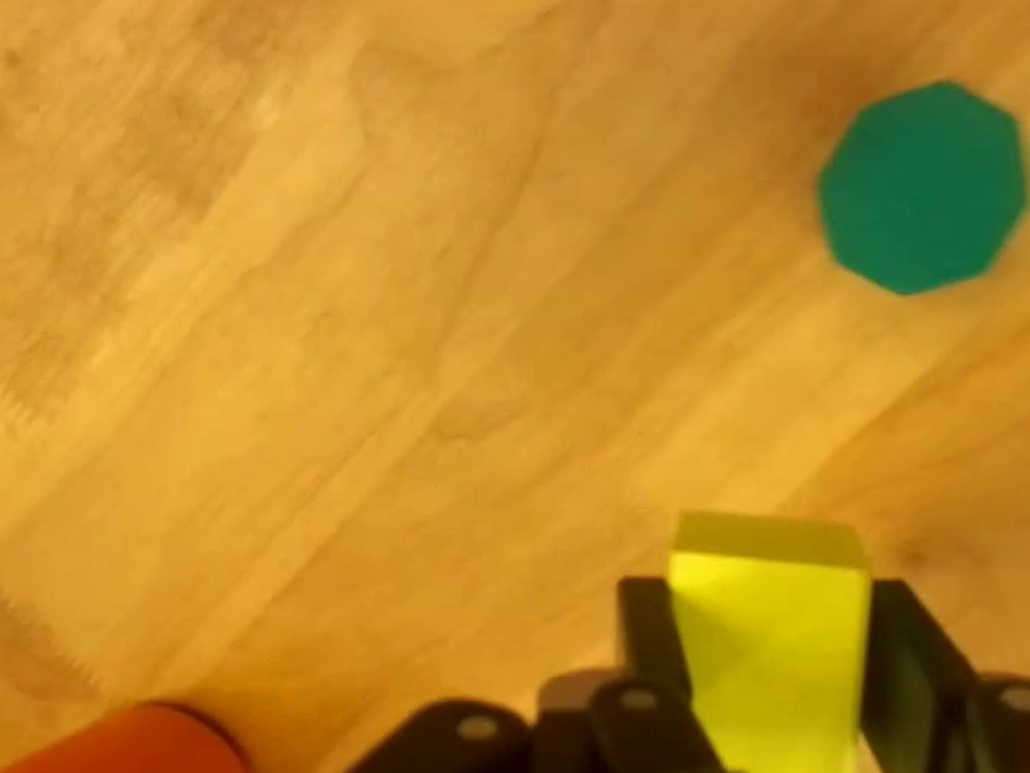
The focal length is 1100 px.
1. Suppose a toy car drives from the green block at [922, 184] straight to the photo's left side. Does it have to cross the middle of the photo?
Yes
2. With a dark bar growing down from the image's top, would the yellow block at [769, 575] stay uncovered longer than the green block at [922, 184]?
Yes
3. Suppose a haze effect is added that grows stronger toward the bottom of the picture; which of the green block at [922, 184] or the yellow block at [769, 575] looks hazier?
The yellow block
